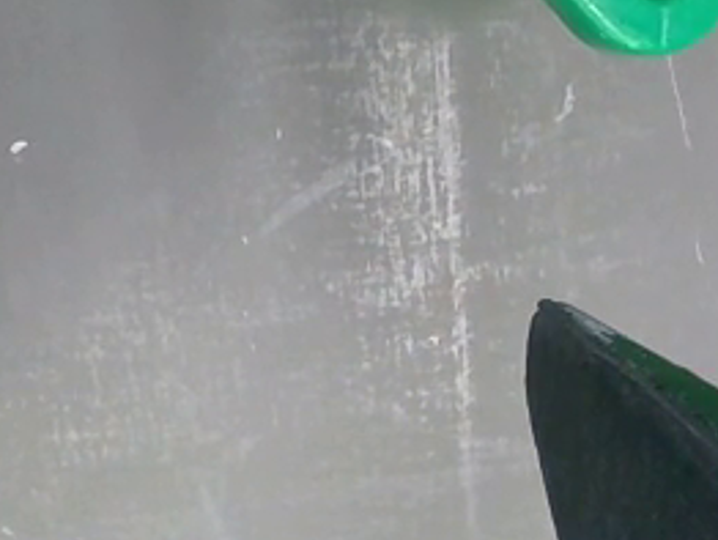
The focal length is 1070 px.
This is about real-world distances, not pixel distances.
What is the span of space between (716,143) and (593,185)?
37 mm

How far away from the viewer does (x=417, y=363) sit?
0.289 m

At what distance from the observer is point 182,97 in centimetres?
25.3

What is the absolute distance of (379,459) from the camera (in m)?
0.292

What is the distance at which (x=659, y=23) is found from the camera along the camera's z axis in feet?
0.710

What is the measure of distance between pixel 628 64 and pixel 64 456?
17.6 centimetres

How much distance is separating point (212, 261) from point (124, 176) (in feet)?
0.101

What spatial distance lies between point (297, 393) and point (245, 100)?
77 mm

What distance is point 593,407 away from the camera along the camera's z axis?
128 millimetres

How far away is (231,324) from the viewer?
27.1 cm

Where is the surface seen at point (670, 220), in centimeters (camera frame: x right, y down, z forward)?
(8.2, -1.4, 30.2)

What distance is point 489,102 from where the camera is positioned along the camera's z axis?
277 millimetres

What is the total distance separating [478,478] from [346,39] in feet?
0.409

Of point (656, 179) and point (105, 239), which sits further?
point (656, 179)

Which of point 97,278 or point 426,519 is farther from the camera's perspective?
point 426,519

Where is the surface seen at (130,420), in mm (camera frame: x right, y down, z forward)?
(-58, 38, 269)

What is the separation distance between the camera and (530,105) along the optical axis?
0.281m

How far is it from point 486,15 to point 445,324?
3.17 inches

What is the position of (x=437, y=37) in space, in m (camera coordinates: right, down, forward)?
(0.019, -0.058, 0.269)

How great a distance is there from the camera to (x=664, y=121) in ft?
0.964
